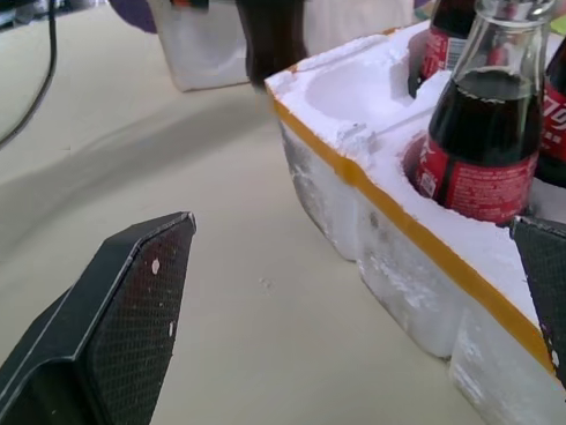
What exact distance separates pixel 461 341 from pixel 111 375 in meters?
0.18

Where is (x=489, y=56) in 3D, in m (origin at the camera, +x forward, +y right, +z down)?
(0.173, 0.080, -0.060)

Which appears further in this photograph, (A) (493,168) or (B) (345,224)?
(B) (345,224)

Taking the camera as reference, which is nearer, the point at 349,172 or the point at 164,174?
the point at 349,172

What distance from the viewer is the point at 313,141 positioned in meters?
0.24

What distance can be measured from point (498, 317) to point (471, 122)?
0.08 metres

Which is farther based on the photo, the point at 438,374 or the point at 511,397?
the point at 438,374

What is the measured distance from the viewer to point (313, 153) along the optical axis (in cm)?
25.2

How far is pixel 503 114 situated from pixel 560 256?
0.11 meters

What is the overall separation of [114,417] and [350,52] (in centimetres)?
27.3

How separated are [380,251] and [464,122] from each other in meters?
0.08

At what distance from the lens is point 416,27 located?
30.9 centimetres

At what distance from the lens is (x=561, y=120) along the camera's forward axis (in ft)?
0.69

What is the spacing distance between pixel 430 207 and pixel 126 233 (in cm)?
14.0

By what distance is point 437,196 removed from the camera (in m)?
0.21

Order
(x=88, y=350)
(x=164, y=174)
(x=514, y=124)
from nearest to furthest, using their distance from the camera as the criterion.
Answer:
(x=88, y=350) < (x=514, y=124) < (x=164, y=174)

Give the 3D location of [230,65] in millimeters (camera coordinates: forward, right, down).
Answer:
(460, -53, -150)

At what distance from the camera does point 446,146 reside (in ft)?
0.64

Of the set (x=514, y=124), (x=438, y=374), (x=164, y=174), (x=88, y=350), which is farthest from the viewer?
(x=164, y=174)

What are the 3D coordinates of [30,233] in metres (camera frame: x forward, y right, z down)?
(0.373, -0.207, 0.018)

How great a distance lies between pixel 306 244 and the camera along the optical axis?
328 mm

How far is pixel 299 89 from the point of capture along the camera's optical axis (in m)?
0.27

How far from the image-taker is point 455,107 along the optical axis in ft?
0.62
